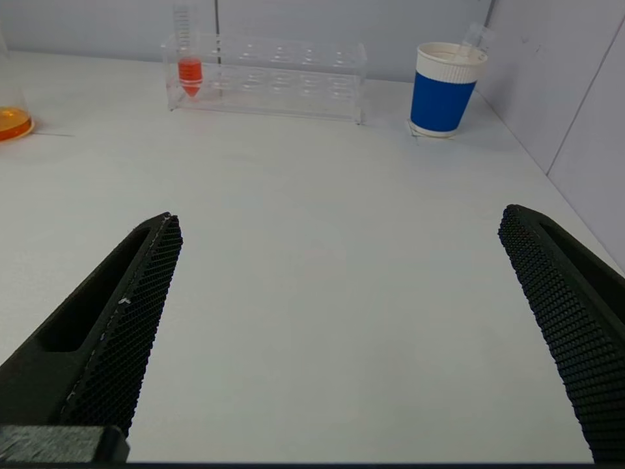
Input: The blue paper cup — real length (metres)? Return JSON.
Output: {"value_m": 0.110}
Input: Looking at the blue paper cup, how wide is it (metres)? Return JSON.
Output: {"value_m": 0.063}
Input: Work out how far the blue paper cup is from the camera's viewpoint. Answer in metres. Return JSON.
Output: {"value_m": 0.455}
